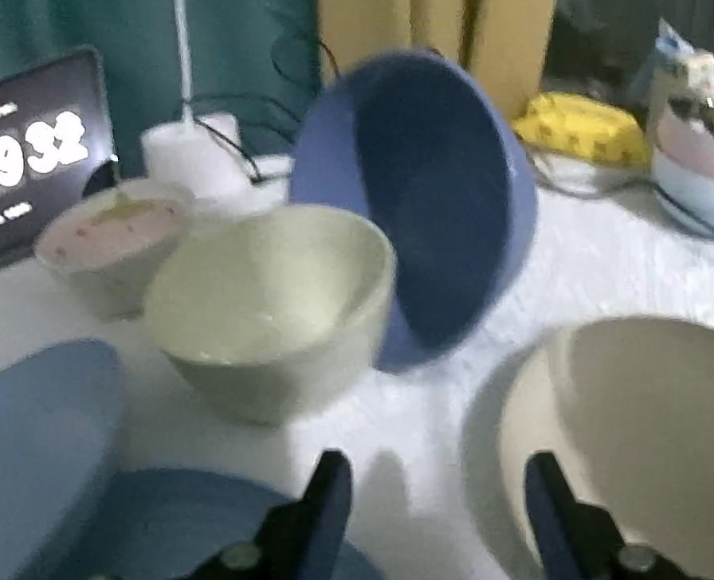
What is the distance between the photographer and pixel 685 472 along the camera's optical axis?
0.181 metres

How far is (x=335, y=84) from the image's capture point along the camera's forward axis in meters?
0.263

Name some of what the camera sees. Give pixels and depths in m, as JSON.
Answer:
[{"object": "dark blue bowl", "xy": [429, 204], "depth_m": 0.294}, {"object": "pink-rimmed bowl", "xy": [115, 239], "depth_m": 0.356}, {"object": "pale green bowl", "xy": [278, 315], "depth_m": 0.286}]

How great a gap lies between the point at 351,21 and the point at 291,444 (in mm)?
390

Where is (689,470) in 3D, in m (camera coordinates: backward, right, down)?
(-0.182, 0.158, 0.084)

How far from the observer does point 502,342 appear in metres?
0.271

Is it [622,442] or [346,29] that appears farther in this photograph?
[346,29]

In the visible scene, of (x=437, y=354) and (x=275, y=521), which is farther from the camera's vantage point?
(x=437, y=354)

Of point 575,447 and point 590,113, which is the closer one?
point 575,447

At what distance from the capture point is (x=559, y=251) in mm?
349

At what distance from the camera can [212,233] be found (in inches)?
10.08

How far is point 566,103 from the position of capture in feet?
1.491

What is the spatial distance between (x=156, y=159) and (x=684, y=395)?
44.7 centimetres

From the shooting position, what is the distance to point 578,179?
0.436 m

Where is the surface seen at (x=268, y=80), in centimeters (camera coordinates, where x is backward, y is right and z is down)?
(-48.2, -9.9, -22.3)

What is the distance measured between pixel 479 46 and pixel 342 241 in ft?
1.022

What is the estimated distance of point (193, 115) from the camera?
1.440ft

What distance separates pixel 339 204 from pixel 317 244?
6.2cm
